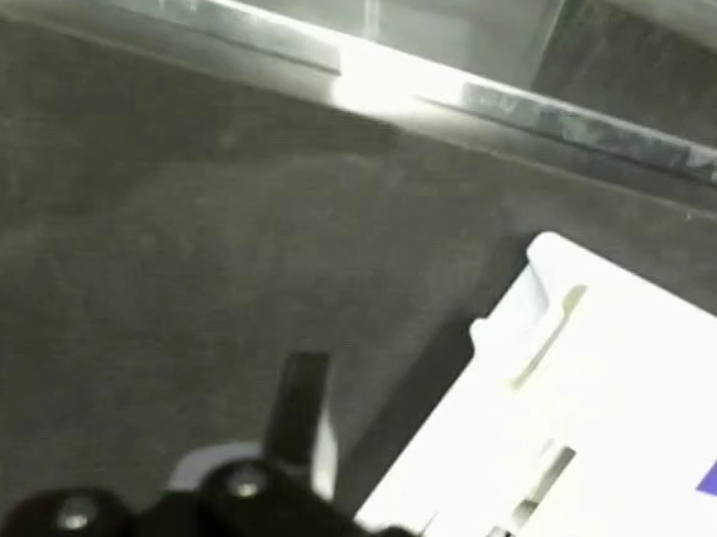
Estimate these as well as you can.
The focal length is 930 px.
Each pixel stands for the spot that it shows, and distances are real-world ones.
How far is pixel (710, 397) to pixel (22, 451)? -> 25.3 cm.
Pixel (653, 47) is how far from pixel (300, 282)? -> 15.6 cm.
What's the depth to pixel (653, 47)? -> 33.7 cm.
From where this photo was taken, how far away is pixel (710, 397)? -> 31.3 cm.
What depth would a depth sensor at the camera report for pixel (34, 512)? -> 10.6 cm.
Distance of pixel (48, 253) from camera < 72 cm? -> Yes.
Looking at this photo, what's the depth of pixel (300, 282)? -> 33.9 cm.
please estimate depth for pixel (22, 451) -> 35.8 cm.
